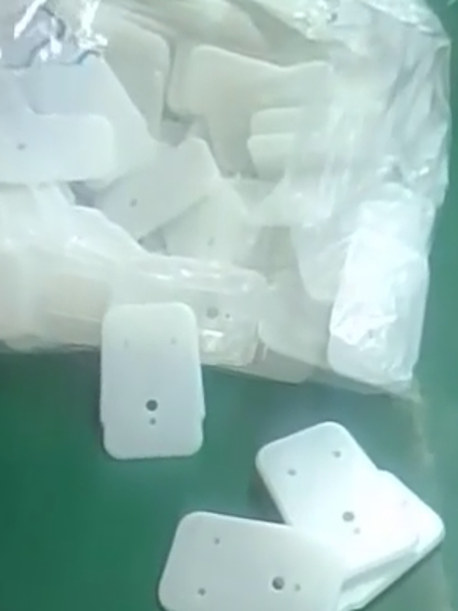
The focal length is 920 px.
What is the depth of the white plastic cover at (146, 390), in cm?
40.9
